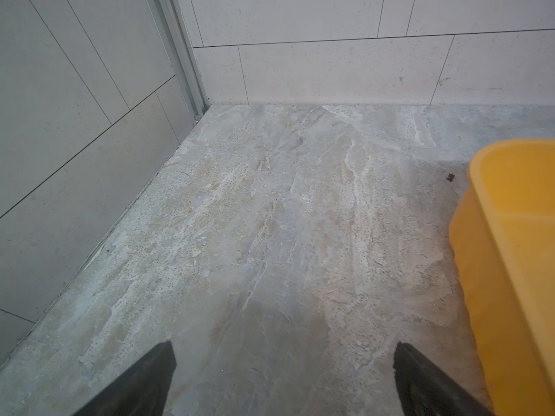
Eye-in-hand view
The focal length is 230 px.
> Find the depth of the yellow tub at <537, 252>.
About 0.170 metres.
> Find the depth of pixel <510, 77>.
About 0.329 metres.
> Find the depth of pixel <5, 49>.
About 0.218 metres.
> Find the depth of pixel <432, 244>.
About 0.191 metres.
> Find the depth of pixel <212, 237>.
About 0.227 metres.
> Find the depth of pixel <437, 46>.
About 0.327 metres.
